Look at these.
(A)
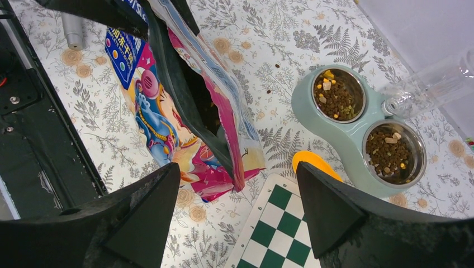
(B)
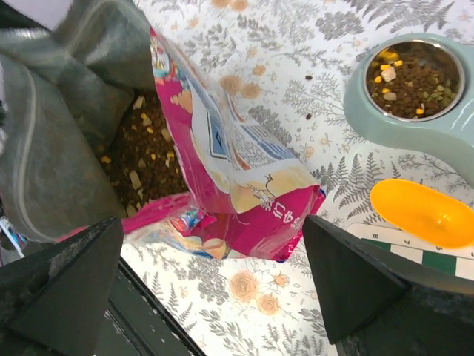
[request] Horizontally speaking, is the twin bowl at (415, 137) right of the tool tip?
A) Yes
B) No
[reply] A) Yes
